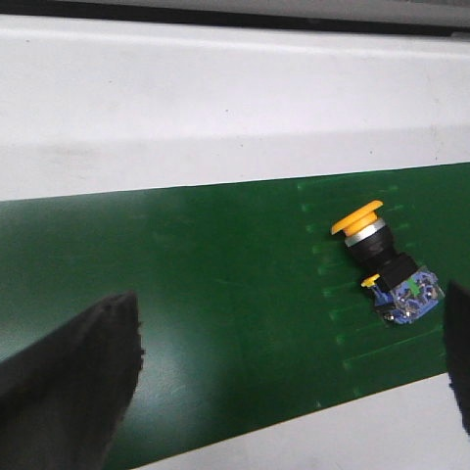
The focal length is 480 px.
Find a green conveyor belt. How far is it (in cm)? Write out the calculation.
Location: (262, 333)
Opposite edges: (282, 180), (302, 414)
Apparent size = √((302 - 282)² + (414 - 180)²) = 235 px
Actual size ≈ 14.7 cm
Depth = focal length · actual size / apparent size = 480 · 14.7 / 235 = 30.0 cm
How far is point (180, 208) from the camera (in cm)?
29.8
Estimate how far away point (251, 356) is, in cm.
27.8
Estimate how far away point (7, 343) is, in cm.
24.3
